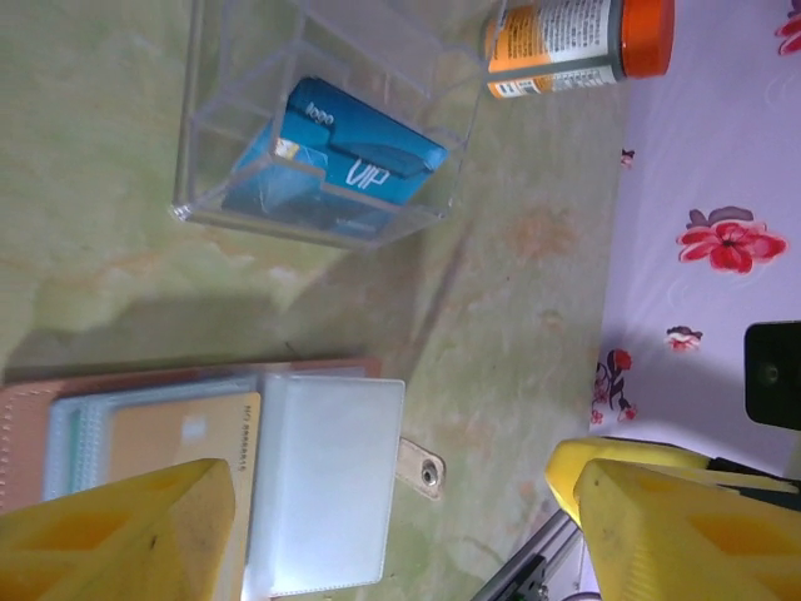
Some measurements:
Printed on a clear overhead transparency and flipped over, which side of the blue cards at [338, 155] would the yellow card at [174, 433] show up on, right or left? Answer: right
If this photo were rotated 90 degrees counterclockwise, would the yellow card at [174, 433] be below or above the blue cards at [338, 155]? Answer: below
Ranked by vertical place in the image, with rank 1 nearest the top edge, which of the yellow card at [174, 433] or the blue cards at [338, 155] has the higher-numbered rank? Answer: the yellow card
